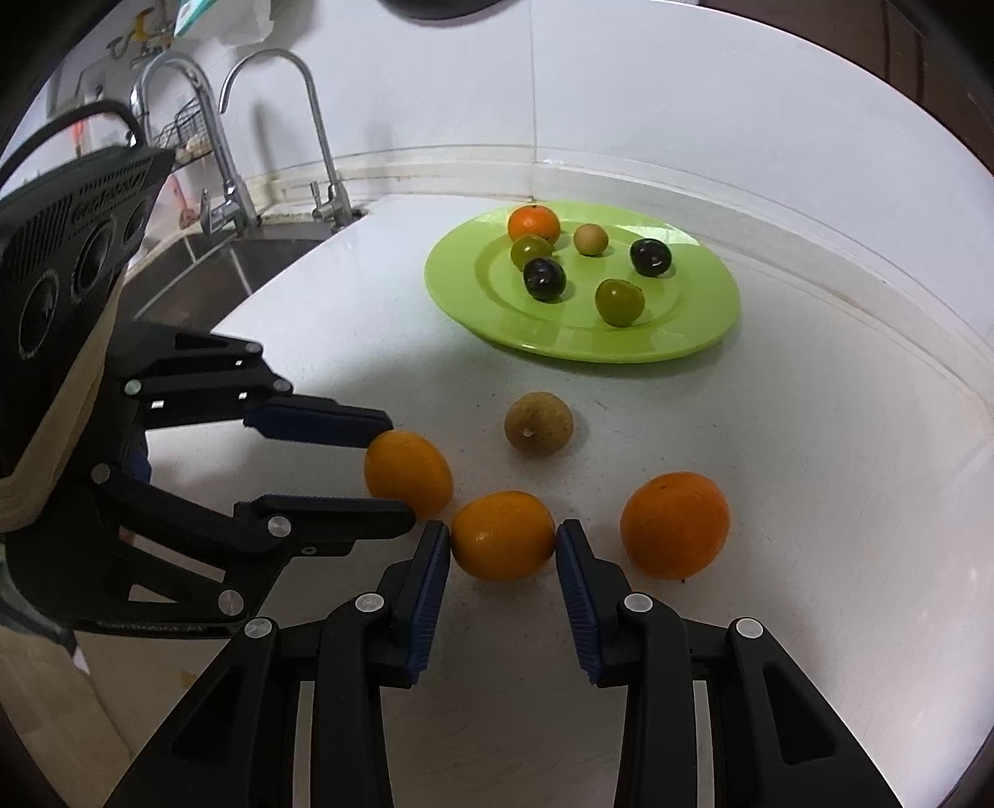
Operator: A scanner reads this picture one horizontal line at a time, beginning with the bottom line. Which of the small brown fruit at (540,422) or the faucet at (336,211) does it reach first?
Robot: the small brown fruit
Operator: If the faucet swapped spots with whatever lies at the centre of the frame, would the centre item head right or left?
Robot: left
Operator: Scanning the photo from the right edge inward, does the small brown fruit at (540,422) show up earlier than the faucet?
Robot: yes
